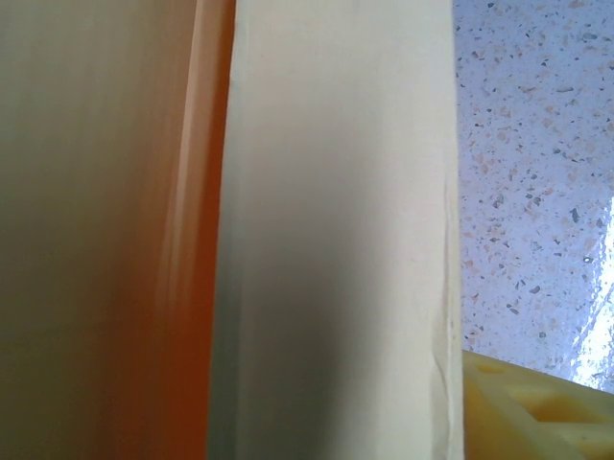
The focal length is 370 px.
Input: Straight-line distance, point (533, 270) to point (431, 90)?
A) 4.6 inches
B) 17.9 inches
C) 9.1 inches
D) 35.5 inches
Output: A
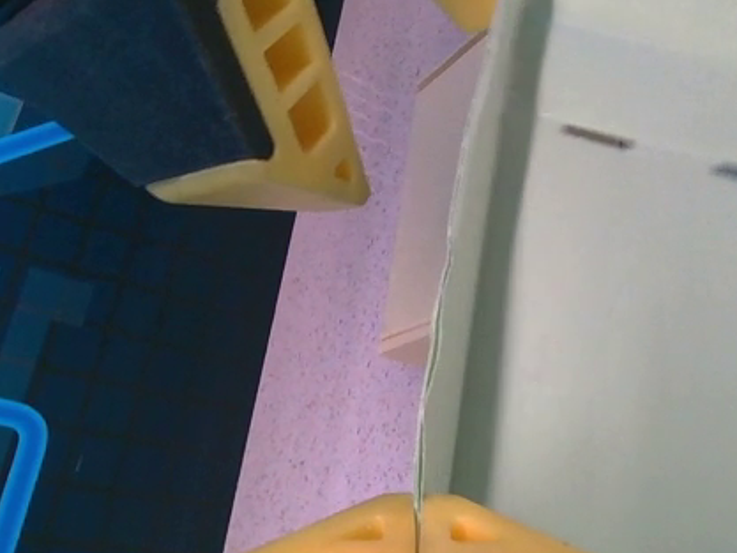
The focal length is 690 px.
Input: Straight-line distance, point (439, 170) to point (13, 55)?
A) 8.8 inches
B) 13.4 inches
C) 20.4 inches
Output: A
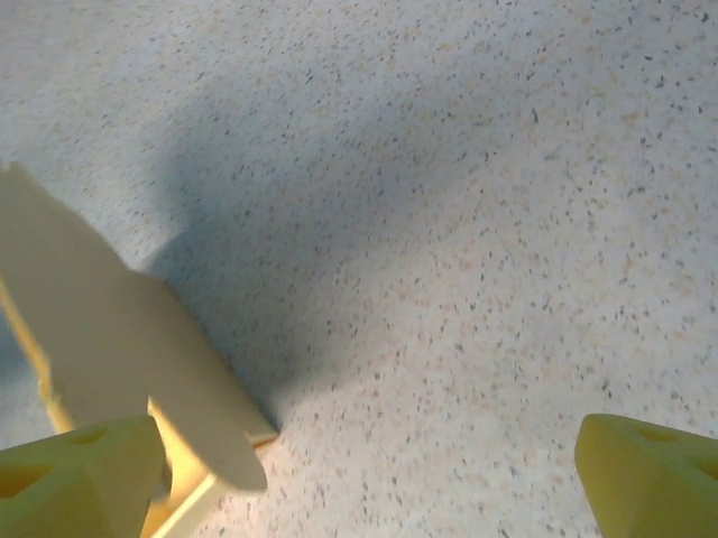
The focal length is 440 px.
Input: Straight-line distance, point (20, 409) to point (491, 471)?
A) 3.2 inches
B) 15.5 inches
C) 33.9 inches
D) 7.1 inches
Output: B
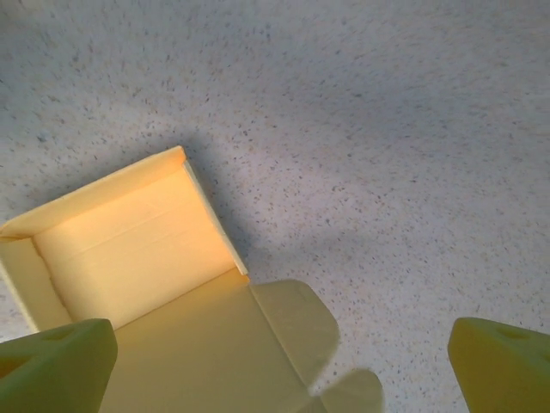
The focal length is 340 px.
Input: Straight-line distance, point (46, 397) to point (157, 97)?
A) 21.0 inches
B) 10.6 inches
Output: B
